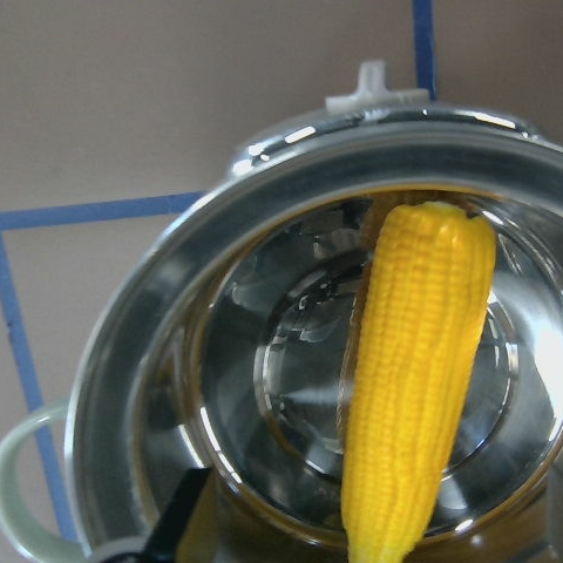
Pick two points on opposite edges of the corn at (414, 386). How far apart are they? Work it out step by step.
Actual size ~ 4.7 cm
Edge pixels: (355, 374), (464, 396)
Size in pixels = sqrt((464 - 355)**2 + (396 - 374)**2) = 111 px
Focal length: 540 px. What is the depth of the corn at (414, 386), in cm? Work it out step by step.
Depth = focal length * actual size / size in pixels = 540 * 4.7 / 111 = 22.9 cm
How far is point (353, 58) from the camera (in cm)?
27.7
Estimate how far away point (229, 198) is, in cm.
16.3
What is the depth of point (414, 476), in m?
0.236
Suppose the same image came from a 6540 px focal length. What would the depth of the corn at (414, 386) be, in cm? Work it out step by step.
Depth = focal length * actual size / size in pixels = 6540 * 4.7 / 111 = 276.9 cm
